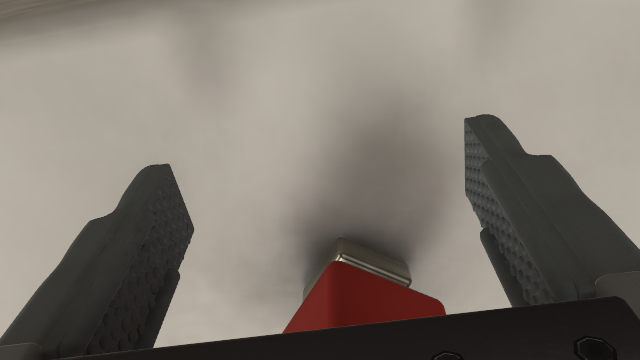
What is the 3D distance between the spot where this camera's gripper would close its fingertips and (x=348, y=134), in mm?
42

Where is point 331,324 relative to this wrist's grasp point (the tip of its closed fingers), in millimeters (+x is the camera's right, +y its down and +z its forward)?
(4, 50, 3)

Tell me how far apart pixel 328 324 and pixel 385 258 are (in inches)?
2.57

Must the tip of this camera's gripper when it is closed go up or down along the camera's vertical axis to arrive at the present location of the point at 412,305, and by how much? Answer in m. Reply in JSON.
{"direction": "down", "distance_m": 0.051}

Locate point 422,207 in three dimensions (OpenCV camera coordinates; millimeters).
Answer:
(46, 12, 207)

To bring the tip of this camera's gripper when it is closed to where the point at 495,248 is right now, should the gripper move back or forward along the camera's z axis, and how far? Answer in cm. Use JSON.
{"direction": "back", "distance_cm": 3.1}

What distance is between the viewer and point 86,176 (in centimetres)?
20.0

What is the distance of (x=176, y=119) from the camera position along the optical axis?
0.186 metres

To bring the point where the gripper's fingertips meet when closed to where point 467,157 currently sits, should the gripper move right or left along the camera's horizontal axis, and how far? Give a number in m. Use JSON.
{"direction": "right", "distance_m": 0.046}

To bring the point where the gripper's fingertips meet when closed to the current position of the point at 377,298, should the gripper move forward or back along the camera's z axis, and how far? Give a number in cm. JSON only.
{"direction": "forward", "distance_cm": 2.2}

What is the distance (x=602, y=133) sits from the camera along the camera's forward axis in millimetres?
188

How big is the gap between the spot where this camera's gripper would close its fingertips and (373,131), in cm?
4.6

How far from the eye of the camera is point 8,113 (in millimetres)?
185

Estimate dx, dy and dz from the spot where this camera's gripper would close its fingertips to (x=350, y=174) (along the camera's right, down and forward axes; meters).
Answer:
(0.013, -0.002, 0.045)

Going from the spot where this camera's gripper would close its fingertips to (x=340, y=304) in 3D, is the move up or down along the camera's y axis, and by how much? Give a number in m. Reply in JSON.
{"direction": "down", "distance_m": 0.045}

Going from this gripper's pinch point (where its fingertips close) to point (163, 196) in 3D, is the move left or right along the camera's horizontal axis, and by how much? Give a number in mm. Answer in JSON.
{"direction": "left", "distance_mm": 49}

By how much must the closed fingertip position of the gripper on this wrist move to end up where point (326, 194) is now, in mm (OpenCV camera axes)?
(3, 7, 51)

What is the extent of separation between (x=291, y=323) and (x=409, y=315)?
0.052 meters

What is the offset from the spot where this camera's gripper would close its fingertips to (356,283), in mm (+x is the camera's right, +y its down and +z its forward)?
(14, 41, 23)

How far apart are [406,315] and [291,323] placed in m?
0.051
